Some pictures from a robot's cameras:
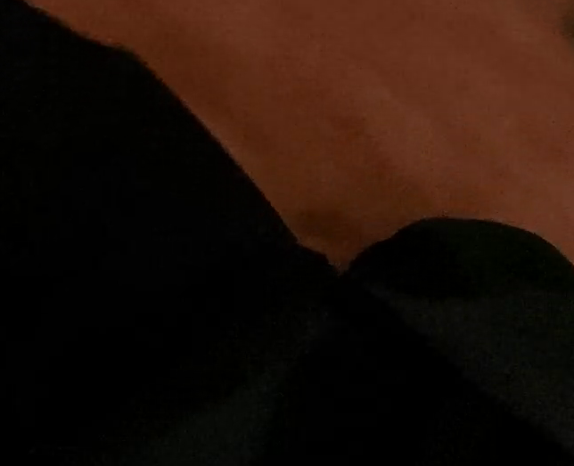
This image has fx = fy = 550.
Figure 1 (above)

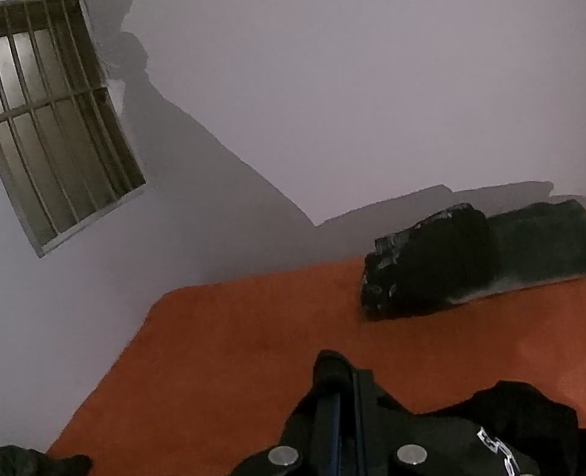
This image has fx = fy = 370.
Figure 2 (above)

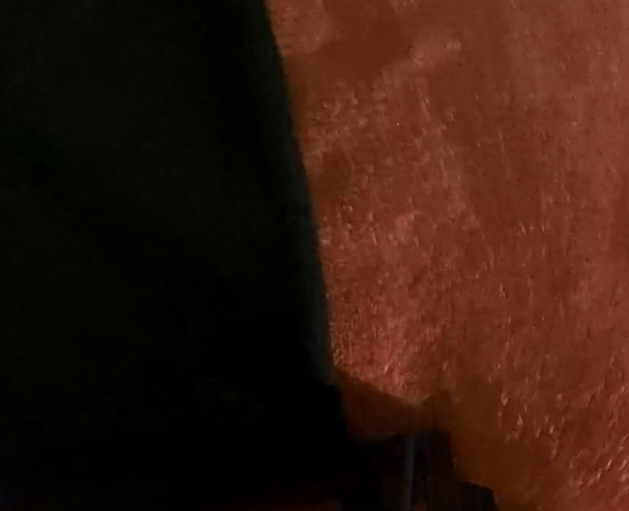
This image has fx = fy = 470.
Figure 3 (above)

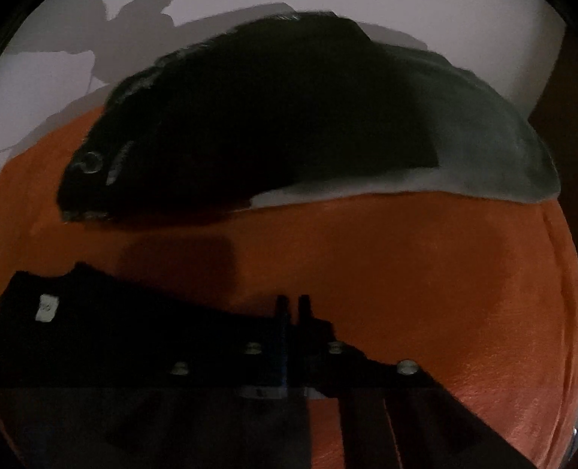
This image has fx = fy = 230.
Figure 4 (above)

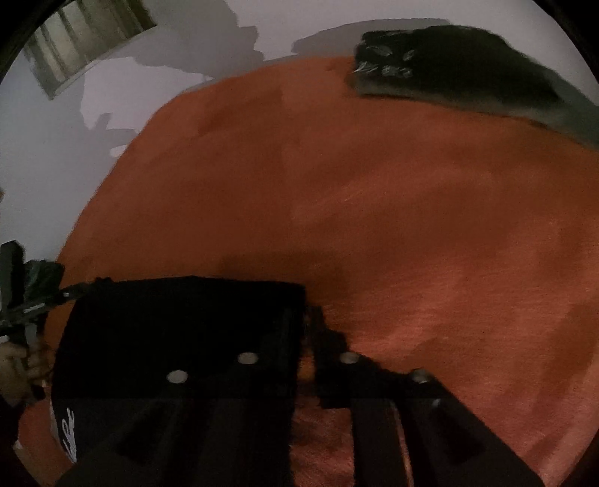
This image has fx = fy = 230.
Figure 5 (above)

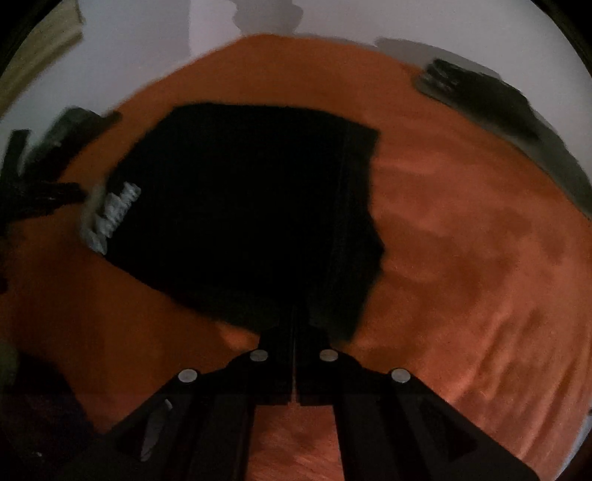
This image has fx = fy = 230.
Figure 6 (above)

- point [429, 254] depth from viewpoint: 7.4 in
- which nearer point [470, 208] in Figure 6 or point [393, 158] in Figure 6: point [470, 208] in Figure 6
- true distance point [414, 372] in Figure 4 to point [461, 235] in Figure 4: 5.4 in
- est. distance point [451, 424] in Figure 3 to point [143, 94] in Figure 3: 5.5 in
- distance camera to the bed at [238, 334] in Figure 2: 35.6 in
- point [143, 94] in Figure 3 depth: 5.8 in
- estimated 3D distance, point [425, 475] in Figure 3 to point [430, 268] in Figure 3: 2.0 in
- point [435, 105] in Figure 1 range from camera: 8.3 in
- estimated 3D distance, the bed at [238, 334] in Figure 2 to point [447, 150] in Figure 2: 29.2 in
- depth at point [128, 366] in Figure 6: 6.6 in
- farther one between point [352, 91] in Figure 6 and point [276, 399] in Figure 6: point [352, 91] in Figure 6
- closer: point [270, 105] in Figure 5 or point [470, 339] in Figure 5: point [470, 339] in Figure 5
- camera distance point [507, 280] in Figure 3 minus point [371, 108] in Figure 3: -1.0 in
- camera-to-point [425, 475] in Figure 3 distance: 3.6 in
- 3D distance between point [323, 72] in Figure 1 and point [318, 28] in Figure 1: 1.1 in
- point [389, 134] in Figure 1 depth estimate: 7.3 in
